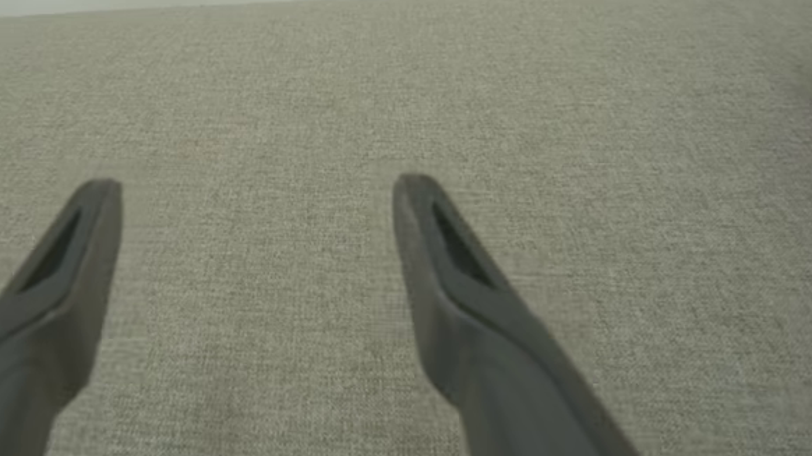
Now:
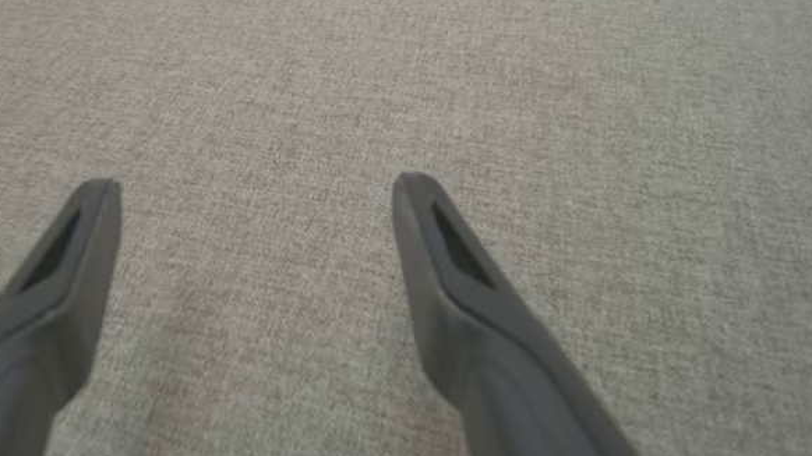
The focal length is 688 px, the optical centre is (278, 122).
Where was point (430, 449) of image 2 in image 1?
[247, 304]
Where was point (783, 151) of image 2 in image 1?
[452, 123]
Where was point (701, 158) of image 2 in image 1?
[404, 133]
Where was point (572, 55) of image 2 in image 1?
[335, 84]
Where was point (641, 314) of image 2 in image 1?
[362, 219]
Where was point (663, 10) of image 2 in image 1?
[396, 49]
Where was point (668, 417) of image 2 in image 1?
[373, 265]
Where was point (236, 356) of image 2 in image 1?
[132, 281]
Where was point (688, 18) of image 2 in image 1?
[411, 52]
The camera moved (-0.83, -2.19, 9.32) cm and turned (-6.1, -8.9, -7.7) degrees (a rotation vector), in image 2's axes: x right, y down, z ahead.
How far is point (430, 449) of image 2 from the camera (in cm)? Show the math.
Match in image 1: (247, 304)
Lens distortion: small
Corrected for the turn = (247, 304) rotated by (6.1, 8.9, 7.7) degrees = (335, 229)
Disparity in y = 229 - 449 = -220 px
Pixels from centre = 229 - 122 = 107 px
Depth = (focal length * move down - pixels from centre * move ahead) / disparity = (688 * (-2.19) - 107 * 9.32) / (-220) = (-1506.72 - 997.24) / (-220) = -2503.96 / (-220) = 11.4 cm
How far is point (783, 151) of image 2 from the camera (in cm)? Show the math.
Match in image 1: (452, 123)
Lens distortion: small
Corrected for the turn = (452, 123) rotated by (6.1, 8.9, 7.7) degrees = (575, 80)
Disparity in x = 575 - 783 = -208 px
Pixels from centre = 575 - 278 = 297 px
Depth = (focal length * move right - pixels from centre * move ahead) / disparity = (688 * (-0.83) - 297 * 9.32) / (-208) = (-571.04 - 2768.04) / (-208) = -3339.08 / (-208) = 16.1 cm
